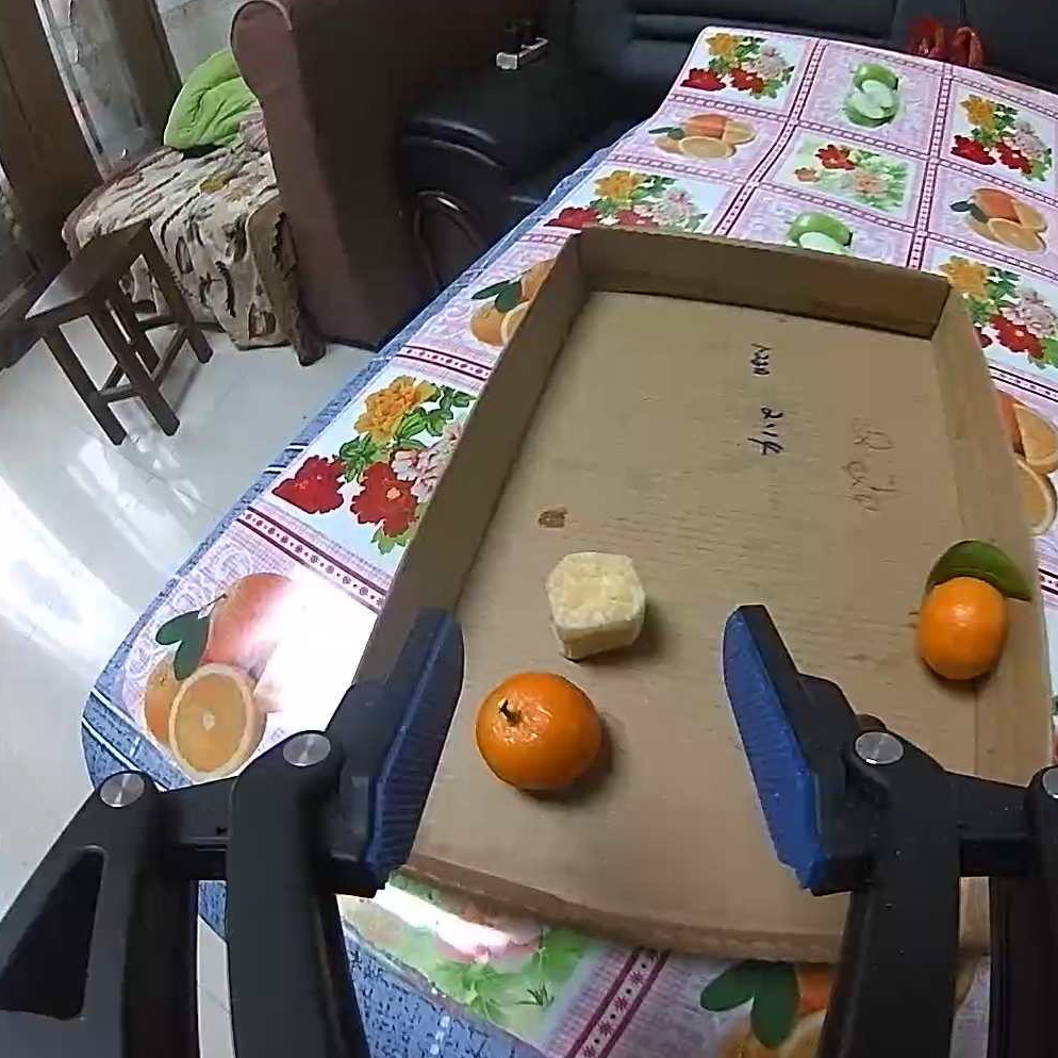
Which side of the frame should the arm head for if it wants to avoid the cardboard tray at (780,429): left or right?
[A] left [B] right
A
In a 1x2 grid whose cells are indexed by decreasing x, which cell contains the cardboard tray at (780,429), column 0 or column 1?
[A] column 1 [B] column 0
B
